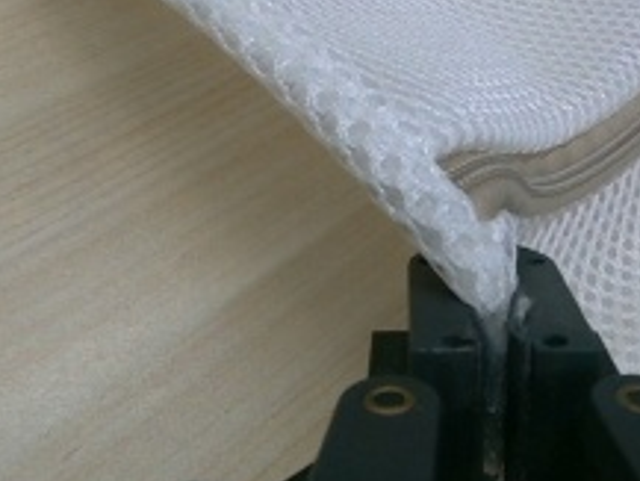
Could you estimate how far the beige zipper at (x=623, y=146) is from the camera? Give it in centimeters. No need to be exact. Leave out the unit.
14
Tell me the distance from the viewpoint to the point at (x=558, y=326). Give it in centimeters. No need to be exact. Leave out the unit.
8
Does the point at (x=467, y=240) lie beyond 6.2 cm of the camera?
Yes
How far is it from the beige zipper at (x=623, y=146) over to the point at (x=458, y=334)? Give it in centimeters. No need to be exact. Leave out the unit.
9
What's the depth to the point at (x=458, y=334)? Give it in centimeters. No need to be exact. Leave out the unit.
8
